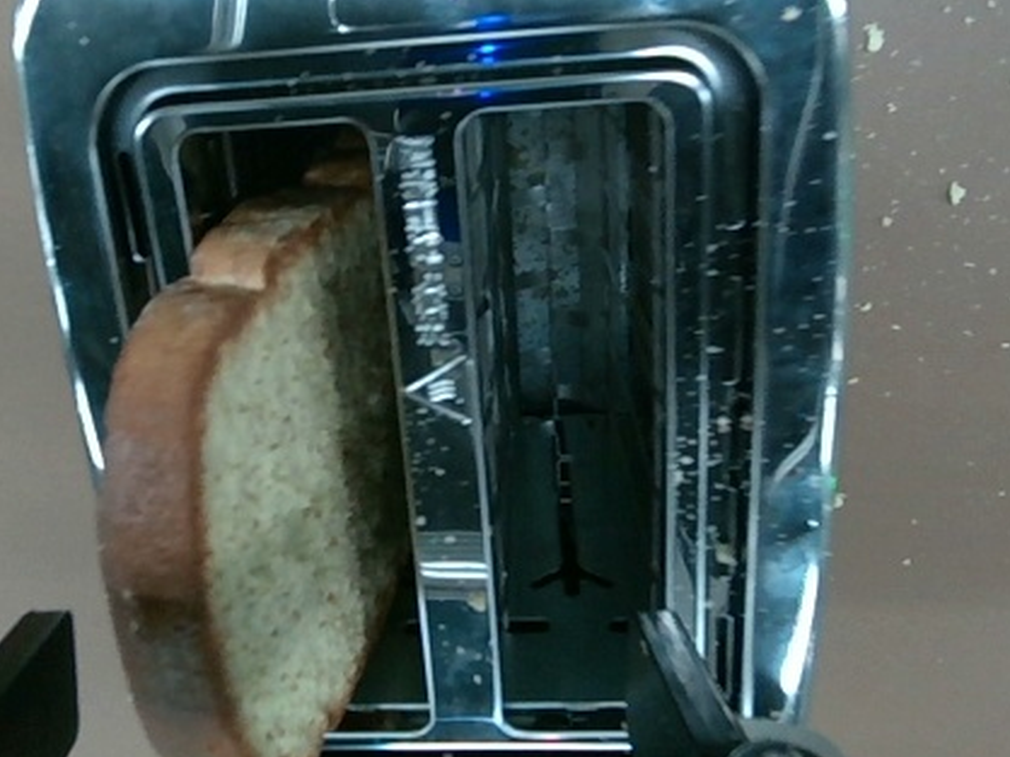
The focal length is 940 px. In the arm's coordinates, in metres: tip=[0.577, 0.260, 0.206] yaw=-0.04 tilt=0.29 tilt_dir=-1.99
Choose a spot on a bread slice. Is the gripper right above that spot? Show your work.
Bread slice: at (252, 501)
Spot straight below the gripper: (388, 491)
Offset right in the image: about -0.018 m
Offset up in the image: about 0.023 m
Image right, in the arm's axes = (cos(yaw), sin(yaw)) = (cos(-0.04), sin(-0.04)) = (0.999, -0.040)
Image up, in the arm's axes = (-sin(yaw), cos(yaw)) = (0.040, 0.999)
Move = offset right * image right + offset up * image up = -0.018 * (0.999, -0.040) + 0.023 * (0.040, 0.999) = (-0.017, 0.024) m
Target = tip + move = (0.577, 0.260) + (-0.017, 0.024) = (0.560, 0.284) m
Distance to move = sqrt((-0.017)^2 + 0.024^2) = 0.029 m
Lined up (within 0.02 m)? 0.029 >= 0.02, so no
